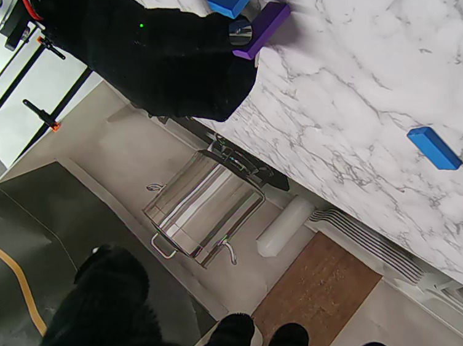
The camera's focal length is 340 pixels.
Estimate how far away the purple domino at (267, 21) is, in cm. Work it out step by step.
True size ≈ 4.4 cm
Opposite edges: (239, 56), (283, 3)
Size in the image = √((283 − 239)² + (56 − 3)²) = 69 px
Distance = focal length × true size / size in the image = 340 × 4.4 / 69 = 21.7 cm
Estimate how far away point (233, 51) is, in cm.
22.7
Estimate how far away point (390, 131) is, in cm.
28.8
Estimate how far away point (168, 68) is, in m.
0.232
